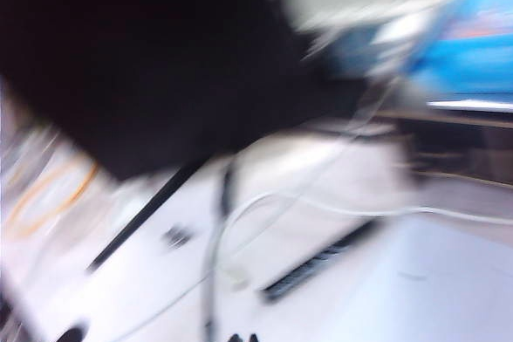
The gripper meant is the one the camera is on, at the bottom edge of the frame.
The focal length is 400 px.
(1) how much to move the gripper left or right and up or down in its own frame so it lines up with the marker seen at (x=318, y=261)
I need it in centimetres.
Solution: Right: 3.9 cm, then down: 19.2 cm.
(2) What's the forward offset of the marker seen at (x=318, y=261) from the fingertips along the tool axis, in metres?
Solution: ~0.239 m.
